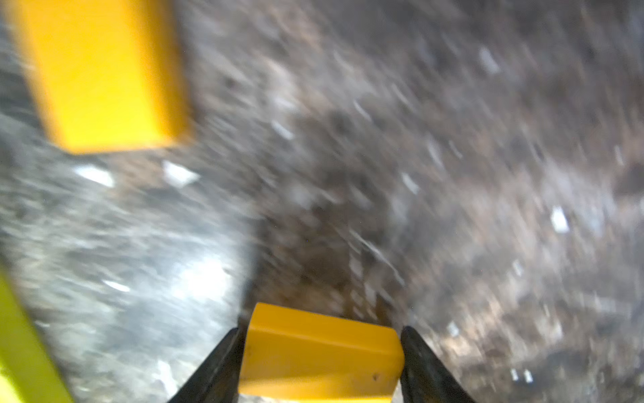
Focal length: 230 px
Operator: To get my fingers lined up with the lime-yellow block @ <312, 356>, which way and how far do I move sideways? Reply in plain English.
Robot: With respect to the gripper tips, the lateral displacement of the lime-yellow block @ <312, 356> is 0.003 meters left.
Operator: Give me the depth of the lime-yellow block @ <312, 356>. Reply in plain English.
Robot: Measured from the camera, the lime-yellow block @ <312, 356> is 0.079 meters away.
